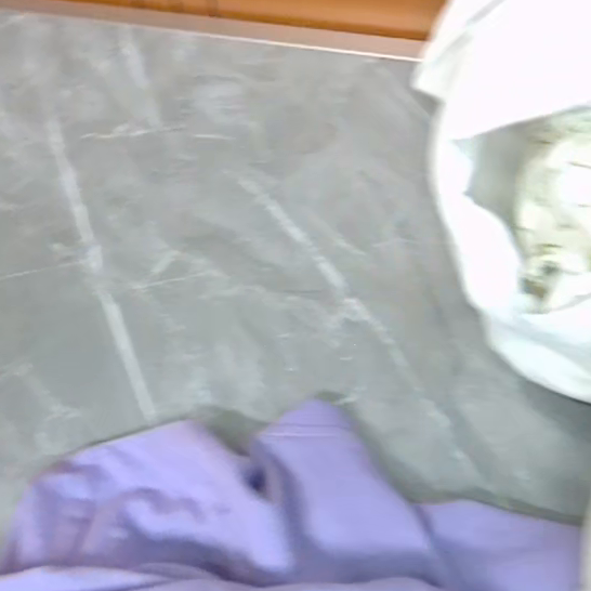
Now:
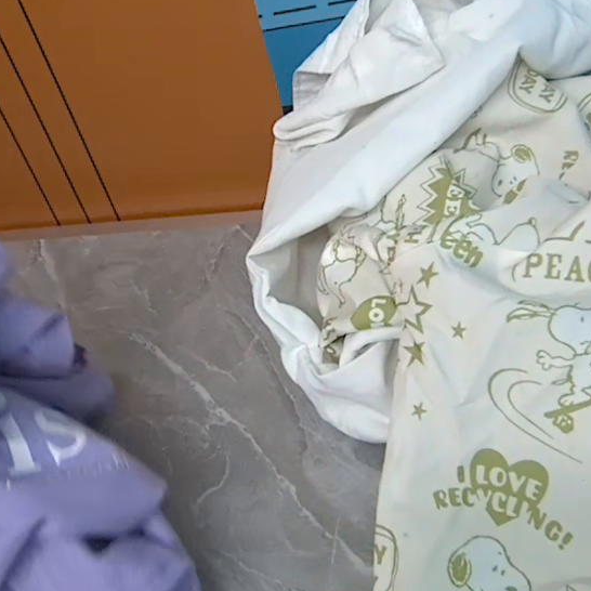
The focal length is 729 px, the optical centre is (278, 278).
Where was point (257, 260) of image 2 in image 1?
[459, 143]
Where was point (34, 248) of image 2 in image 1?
[113, 36]
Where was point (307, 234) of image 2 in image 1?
[525, 122]
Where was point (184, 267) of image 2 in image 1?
[305, 101]
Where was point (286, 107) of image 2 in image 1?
out of view
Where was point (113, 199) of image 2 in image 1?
out of view
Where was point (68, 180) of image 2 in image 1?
out of view
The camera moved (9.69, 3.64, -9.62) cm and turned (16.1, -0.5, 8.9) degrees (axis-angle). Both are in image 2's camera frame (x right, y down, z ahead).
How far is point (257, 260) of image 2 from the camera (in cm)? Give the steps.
Match in image 1: (459, 143)
Lens distortion: small, but non-square pixels can throw off triangulation
Depth by eye ~ 44.5 cm
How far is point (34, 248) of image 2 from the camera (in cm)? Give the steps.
Match in image 1: (113, 36)
Lens distortion: small, but non-square pixels can throw off triangulation
Depth by eye ~ 71.4 cm
